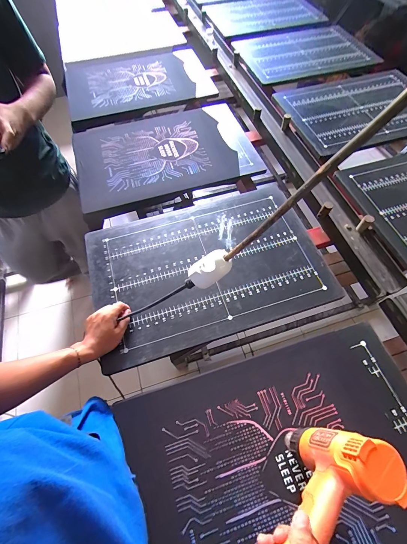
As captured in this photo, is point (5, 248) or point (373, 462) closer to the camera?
point (373, 462)

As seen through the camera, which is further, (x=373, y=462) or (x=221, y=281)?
(x=221, y=281)

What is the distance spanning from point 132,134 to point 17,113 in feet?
1.381

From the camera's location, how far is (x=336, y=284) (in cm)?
66.3

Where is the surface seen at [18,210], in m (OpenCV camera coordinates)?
(-0.588, -0.195, 0.829)

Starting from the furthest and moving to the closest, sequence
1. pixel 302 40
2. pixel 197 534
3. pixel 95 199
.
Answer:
1. pixel 302 40
2. pixel 95 199
3. pixel 197 534

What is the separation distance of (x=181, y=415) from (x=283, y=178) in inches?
79.17

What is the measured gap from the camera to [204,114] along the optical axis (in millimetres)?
1035

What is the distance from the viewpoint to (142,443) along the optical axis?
506mm

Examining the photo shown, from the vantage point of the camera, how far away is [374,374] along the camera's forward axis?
1.844ft

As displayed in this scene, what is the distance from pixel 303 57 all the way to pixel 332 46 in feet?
0.506

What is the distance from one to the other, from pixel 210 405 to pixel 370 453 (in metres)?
0.304

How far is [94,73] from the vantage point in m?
1.275

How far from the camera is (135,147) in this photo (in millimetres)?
960

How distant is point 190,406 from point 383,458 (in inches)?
13.36

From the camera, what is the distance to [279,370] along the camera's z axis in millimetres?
562

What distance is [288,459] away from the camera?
491mm

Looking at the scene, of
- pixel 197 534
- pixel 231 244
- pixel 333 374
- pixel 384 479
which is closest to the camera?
pixel 384 479

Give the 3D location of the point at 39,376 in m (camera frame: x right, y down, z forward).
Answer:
(-0.298, 0.189, 0.474)

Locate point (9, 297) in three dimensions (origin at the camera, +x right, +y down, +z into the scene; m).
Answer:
(-1.288, 0.165, 1.729)

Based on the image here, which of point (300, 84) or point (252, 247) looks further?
point (300, 84)

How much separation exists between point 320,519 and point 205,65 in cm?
157.3

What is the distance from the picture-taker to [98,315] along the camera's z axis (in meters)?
0.579
